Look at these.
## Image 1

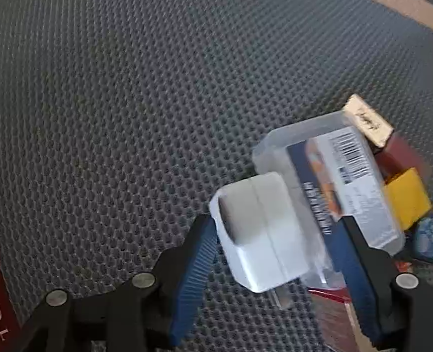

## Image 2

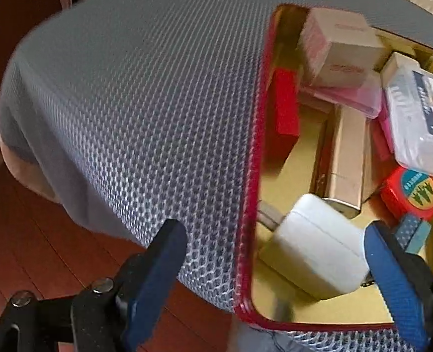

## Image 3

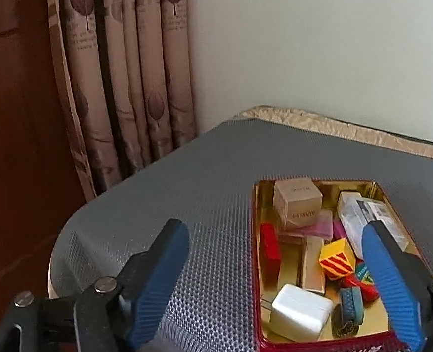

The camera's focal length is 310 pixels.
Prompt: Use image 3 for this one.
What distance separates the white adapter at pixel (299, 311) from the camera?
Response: approximately 9.5 in

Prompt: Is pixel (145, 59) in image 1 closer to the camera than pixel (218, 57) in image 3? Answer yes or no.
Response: yes

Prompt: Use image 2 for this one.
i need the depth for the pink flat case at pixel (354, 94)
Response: approximately 8.4 in

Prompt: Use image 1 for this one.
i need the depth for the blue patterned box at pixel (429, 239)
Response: approximately 6.7 in

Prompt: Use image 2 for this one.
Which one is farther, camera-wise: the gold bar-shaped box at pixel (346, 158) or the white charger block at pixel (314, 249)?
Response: the gold bar-shaped box

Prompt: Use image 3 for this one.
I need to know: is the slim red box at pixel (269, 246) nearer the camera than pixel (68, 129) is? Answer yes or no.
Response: yes

